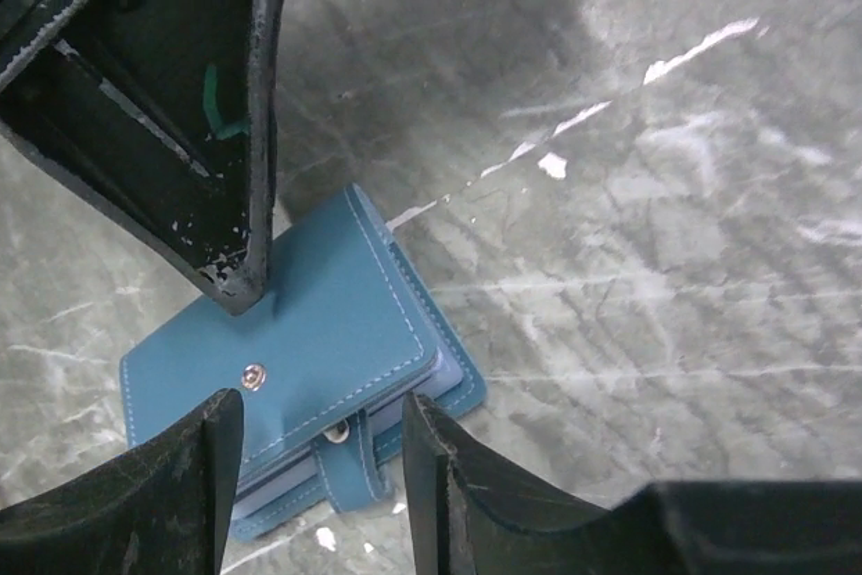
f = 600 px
**Fingertips to the card holder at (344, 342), what's the distance? Report lengths in millimeters.**
21

